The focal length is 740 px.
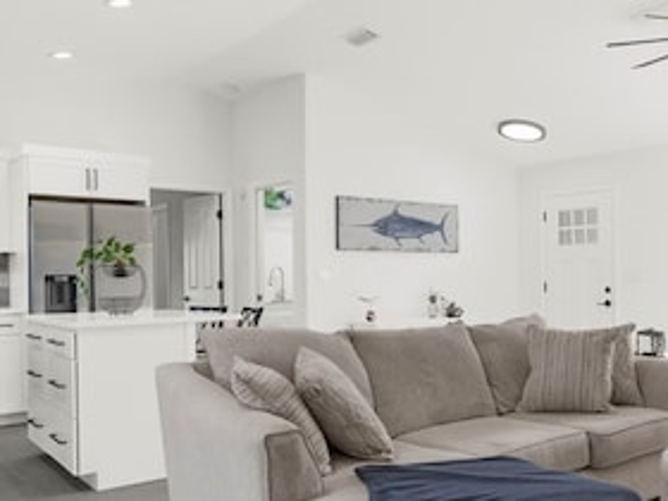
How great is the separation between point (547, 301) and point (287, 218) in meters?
2.86

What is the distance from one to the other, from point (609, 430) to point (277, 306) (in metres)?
4.32

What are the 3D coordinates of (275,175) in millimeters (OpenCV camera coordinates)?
(-485, -680, 7033)

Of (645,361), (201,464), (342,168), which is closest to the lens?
(201,464)

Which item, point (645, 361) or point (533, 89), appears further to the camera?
point (533, 89)

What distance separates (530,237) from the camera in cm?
788

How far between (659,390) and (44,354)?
352cm

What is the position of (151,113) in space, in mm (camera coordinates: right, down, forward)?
(-1641, -1277, 7476)

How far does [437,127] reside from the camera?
7.33 meters

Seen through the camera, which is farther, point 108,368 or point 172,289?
point 172,289

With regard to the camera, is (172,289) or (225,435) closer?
(225,435)

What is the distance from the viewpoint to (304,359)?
2.77 metres

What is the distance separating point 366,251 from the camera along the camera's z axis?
683 cm

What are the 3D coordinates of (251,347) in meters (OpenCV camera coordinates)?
(-0.30, 0.37, 2.94)

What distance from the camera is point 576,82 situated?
5.75 m

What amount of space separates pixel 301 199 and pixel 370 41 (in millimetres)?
1515

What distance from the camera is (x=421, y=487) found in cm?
216

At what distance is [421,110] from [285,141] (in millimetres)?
1305

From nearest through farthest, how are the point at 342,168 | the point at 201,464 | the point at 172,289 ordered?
the point at 201,464, the point at 342,168, the point at 172,289

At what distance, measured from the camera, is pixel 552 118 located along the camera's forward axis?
6.60 metres

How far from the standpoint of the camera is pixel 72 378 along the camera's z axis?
13.9ft

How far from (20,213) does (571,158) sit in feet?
16.4

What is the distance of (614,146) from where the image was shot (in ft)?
22.6
